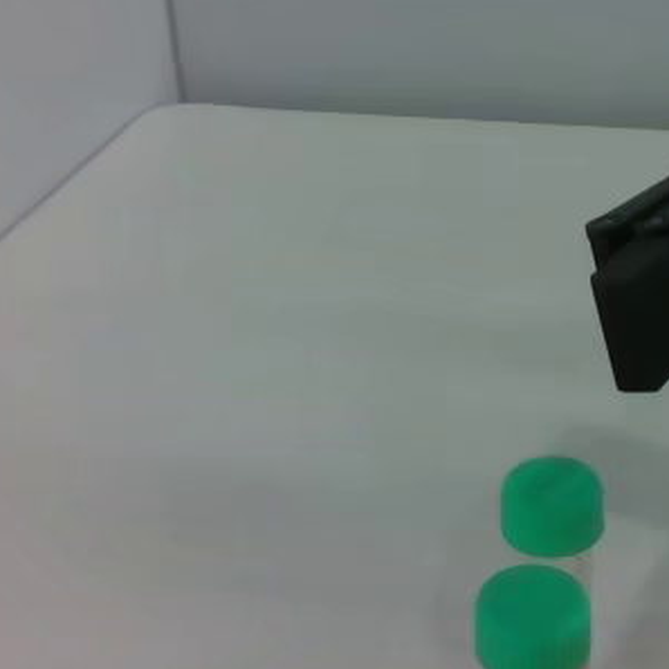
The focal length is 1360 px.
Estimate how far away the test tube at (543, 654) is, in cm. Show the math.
Physical size ~ 1.9 cm
Edges: (477, 654), (589, 654)
Size in the image = 589 - 477 = 112 px
Depth = focal length * physical size / size in the image = 1360 * 1.9 / 112 = 23.1 cm
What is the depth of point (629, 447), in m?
0.491
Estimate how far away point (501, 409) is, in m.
0.512
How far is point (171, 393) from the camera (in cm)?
51.7
